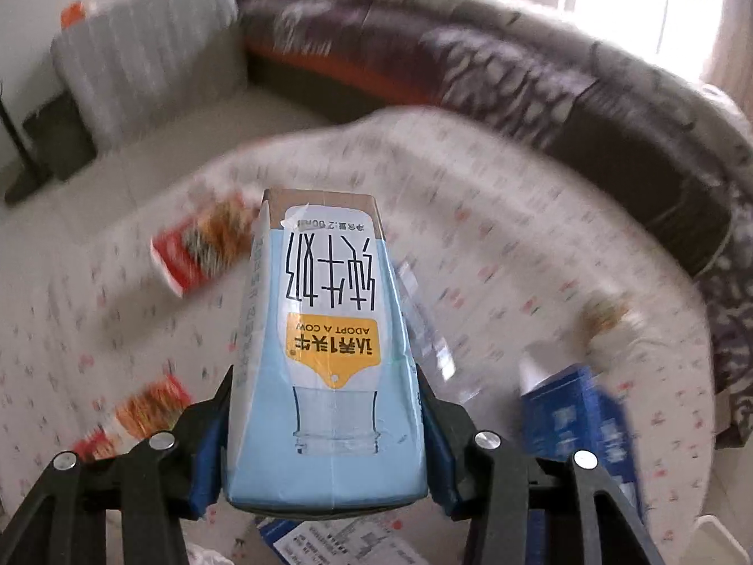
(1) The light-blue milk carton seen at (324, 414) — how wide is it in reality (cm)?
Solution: 5.0 cm
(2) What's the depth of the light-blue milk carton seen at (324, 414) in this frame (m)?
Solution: 0.084 m
